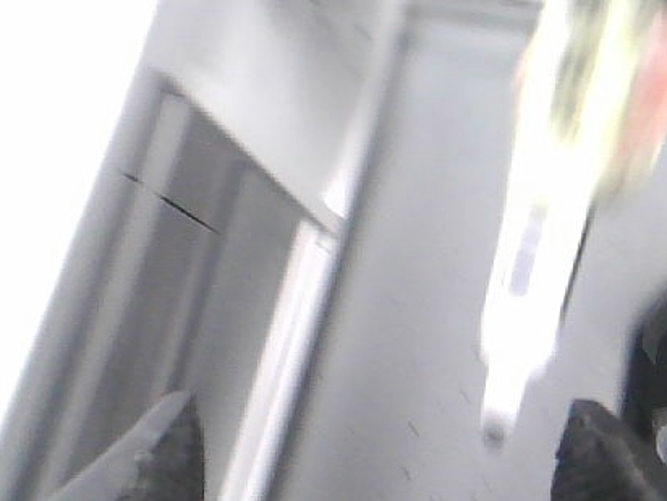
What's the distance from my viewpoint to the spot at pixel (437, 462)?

1035 mm or so.

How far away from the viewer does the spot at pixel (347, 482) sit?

Looks like 1059 mm.

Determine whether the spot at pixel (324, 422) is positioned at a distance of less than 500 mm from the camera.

No.

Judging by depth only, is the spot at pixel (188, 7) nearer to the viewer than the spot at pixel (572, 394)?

Yes.

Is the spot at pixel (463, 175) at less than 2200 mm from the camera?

Yes.

